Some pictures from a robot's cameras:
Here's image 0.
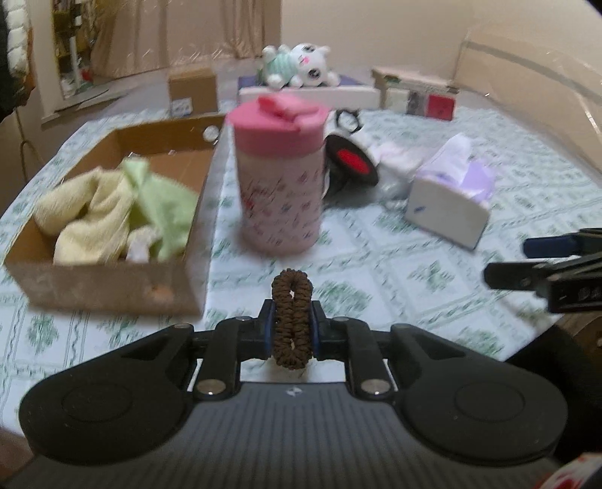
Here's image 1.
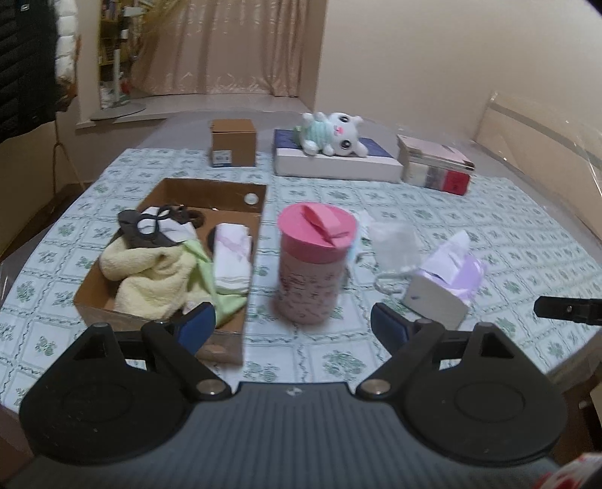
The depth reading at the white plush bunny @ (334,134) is 69 centimeters.
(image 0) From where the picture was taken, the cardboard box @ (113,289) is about 19 centimeters away.
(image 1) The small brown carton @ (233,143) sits 71 centimeters from the camera.
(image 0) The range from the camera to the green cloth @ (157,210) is 25 centimeters.
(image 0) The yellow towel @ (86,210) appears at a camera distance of 24 centimeters.
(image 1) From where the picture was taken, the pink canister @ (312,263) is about 30 centimeters away.
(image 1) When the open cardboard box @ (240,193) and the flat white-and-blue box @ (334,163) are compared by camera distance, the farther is the flat white-and-blue box.
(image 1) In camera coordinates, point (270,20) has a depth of 166 centimeters.
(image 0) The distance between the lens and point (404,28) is 124 centimeters.
